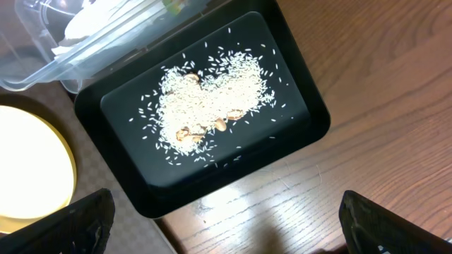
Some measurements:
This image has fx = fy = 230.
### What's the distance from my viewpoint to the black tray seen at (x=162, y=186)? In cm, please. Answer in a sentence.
I'd say 33.2 cm.

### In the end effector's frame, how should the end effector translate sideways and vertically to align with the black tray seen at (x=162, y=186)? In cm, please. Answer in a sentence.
Shift 9.0 cm left and 14.7 cm down.

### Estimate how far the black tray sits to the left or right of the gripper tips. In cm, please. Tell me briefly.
Best guess: 9.0 cm left.

